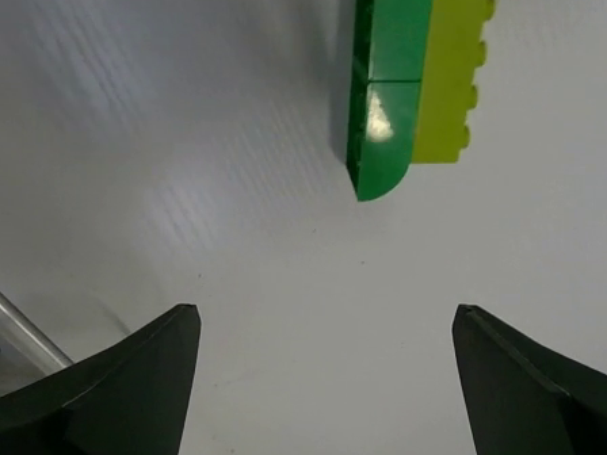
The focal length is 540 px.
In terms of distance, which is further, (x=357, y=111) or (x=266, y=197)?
(x=266, y=197)

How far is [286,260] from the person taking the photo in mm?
257

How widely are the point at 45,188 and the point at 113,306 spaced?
0.067 metres

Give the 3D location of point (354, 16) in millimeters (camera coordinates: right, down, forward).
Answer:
(19, -79, 199)

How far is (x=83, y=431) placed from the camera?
0.262 ft

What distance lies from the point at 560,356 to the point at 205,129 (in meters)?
0.162

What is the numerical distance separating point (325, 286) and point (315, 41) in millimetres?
119

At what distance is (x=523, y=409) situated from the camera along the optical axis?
0.093 m

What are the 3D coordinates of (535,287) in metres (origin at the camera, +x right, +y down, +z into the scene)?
(0.127, 0.033, 0.282)

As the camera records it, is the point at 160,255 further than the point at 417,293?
No

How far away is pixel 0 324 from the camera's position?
0.836 feet

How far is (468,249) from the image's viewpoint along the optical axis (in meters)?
0.264

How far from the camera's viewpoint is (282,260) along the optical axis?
0.257 m

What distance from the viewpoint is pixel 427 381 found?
1.034 ft

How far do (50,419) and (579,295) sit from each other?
11.31 inches

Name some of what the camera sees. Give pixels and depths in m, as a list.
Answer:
- green-and-lime brick [413,80]: 0.183 m

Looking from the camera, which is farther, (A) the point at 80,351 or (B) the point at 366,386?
(B) the point at 366,386

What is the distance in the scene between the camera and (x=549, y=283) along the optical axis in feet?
0.926
